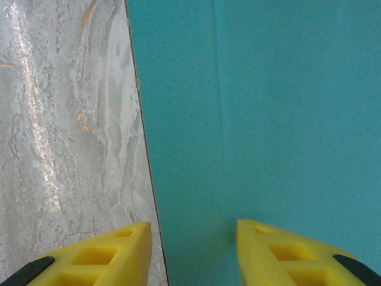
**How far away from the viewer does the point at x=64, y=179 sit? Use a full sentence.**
The estimated depth of the point at x=64, y=179 from the camera is 0.151 metres.

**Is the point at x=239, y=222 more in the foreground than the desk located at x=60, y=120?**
yes

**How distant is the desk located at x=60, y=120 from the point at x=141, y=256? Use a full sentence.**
The distance of the point at x=141, y=256 from the desk located at x=60, y=120 is about 0.105 metres.

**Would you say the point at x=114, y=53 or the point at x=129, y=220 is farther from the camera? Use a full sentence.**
Comparing the point at x=129, y=220 and the point at x=114, y=53, the more distant object is the point at x=129, y=220.

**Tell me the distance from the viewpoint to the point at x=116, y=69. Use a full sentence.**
The camera sees the point at x=116, y=69 at a depth of 0.142 metres.

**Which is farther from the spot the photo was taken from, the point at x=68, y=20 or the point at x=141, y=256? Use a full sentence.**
Checking the point at x=68, y=20 against the point at x=141, y=256, the farther from the camera turns out to be the point at x=68, y=20.

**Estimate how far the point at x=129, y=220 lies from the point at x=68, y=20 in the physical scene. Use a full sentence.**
The distance from the point at x=68, y=20 to the point at x=129, y=220 is 0.132 metres.

